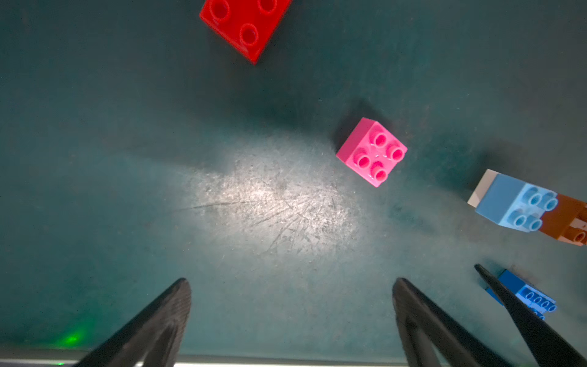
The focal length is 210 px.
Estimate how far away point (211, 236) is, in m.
0.16
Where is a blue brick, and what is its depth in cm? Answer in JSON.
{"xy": [514, 204], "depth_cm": 15.0}
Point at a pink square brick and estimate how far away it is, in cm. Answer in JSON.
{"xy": [371, 150], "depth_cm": 13.3}
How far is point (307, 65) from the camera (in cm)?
12.7
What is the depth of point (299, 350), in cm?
21.8
